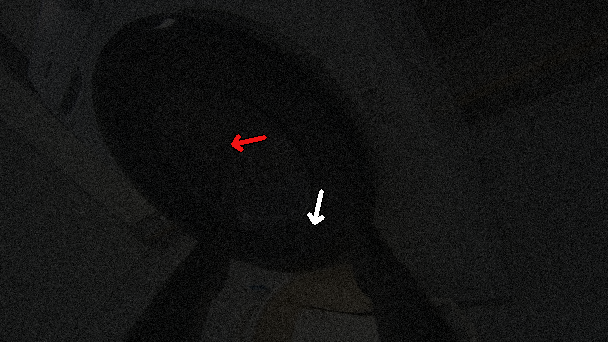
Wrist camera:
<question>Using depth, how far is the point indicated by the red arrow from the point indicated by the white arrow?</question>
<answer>199 millimeters.</answer>
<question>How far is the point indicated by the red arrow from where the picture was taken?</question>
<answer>483 millimeters.</answer>
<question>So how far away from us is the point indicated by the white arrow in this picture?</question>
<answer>452 millimeters.</answer>
